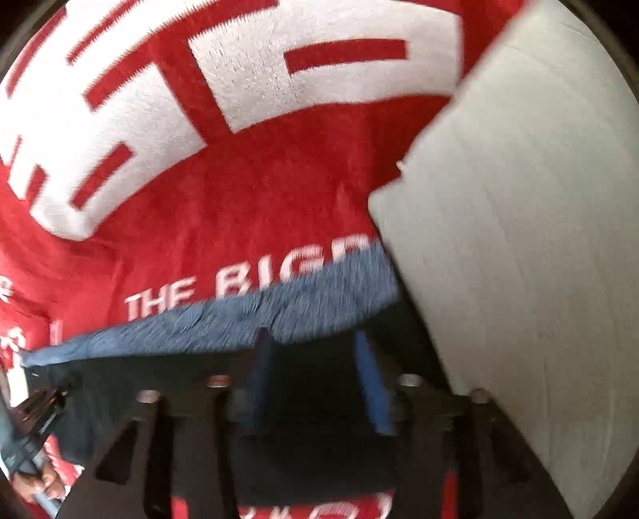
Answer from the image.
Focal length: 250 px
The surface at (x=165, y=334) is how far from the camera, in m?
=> 0.166 m
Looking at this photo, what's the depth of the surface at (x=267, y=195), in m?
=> 0.180 m
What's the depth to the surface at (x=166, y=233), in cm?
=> 18.7 cm
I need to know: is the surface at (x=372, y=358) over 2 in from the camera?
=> Yes
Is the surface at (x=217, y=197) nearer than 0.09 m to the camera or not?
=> No
